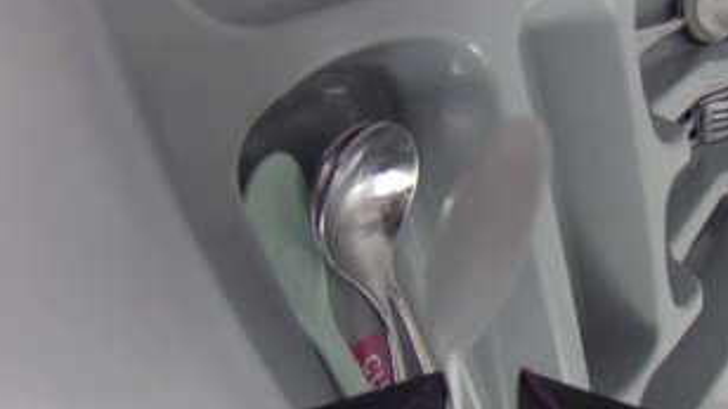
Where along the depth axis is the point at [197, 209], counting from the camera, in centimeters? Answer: 8.4 centimeters
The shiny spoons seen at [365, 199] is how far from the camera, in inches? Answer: 4.9 inches
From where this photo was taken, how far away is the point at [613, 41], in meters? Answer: 0.131 meters
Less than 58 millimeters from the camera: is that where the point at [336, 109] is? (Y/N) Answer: N
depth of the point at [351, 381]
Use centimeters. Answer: 13.3 centimeters
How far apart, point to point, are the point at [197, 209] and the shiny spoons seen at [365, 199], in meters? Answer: 0.049 meters
